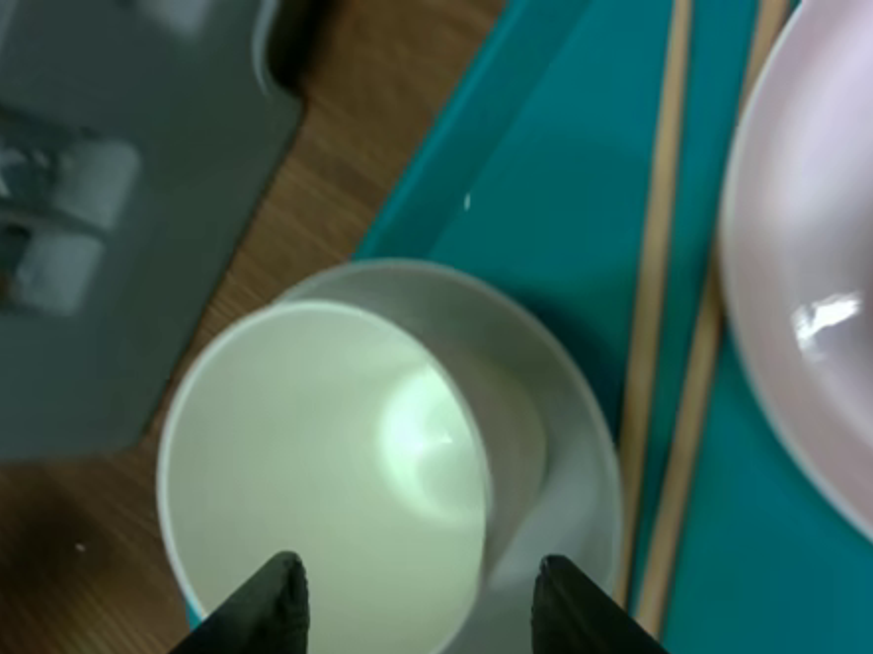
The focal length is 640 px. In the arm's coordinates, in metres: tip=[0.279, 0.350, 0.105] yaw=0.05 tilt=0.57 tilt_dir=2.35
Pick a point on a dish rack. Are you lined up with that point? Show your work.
Dish rack: at (38, 139)
Spot straight below the gripper: (559, 462)
Offset right in the picture: about -0.125 m
Offset up in the picture: about 0.089 m
Picture right, in the arm's axes = (cos(yaw), sin(yaw)) = (cos(0.05), sin(0.05)) = (0.999, 0.050)
Picture up, in the arm's axes = (-sin(yaw), cos(yaw)) = (-0.050, 0.999)
Move = offset right * picture right + offset up * picture up = -0.125 * (0.999, 0.050) + 0.089 * (-0.050, 0.999) = (-0.129, 0.083) m
Target = tip + move = (0.279, 0.350) + (-0.129, 0.083) = (0.150, 0.433) m
Length of the move = sqrt((-0.129)^2 + 0.083^2) = 0.153 m
Lined up (within 0.02 m)? 0.153 >= 0.02, so no
